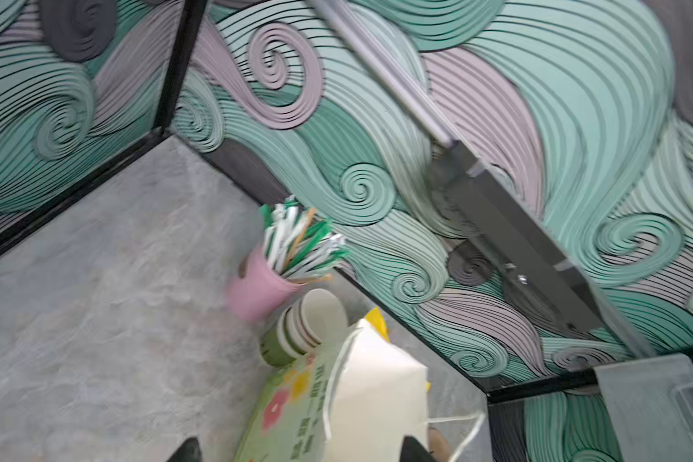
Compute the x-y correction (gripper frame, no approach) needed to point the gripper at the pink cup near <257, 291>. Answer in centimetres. 7.4 to the left and 17.4 down
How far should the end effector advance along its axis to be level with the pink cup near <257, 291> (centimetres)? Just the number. 38.6
